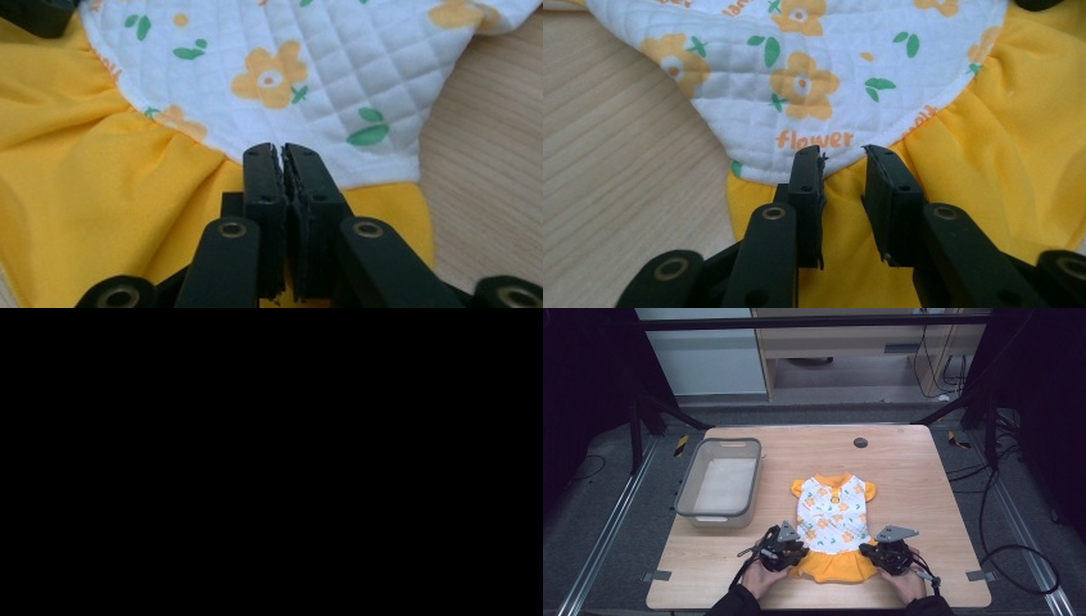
Prompt: what depth is the yellow skirt located at [67, 157] at
[millimetres] Reply in plain English.
Response: It's 117 mm away.

Prompt: Give me the range from the camera to the spot at pixel [33, 274]. [millimetres] Reply in plain English.
Response: 91 mm from the camera.

Prompt: Which is closer to where the photo was taken from, the spot at pixel [404, 276] or the spot at pixel [426, 245]? Reply in plain English.
Response: The spot at pixel [404, 276].

Prompt: How far is the spot at pixel [229, 251] from me, looking through this camera, in millimetres? Reply in plain English.
Response: That's 63 mm.

Prompt: What is the depth value of the spot at pixel [242, 214], in millimetres? Reply in plain English.
Response: Roughly 80 mm from the viewpoint.

Prompt: Next, the distance between the spot at pixel [33, 274] and the yellow skirt located at [67, 157]. [millimetres] Reply in plain English.
Response: They're about 41 mm apart.

Prompt: What's the distance to the spot at pixel [276, 255] from the camera position, in millimetres? Reply in plain English.
Response: About 77 mm.

